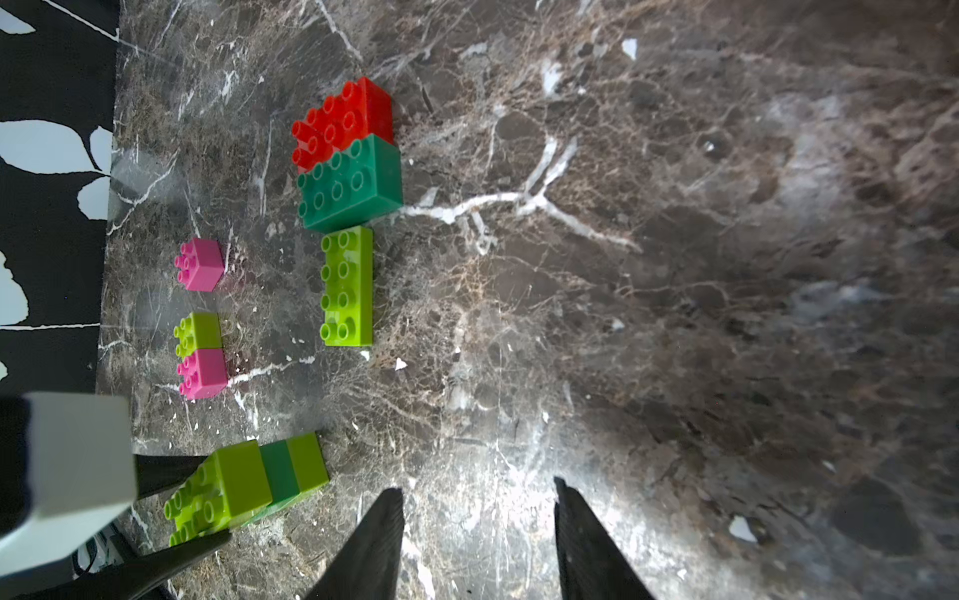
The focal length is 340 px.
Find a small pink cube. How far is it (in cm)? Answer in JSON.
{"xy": [198, 261], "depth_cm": 28.5}
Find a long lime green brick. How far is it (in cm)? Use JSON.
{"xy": [225, 494], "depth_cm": 15.7}
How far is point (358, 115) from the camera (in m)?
0.178
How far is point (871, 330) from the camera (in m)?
0.091
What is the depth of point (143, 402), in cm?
40.1
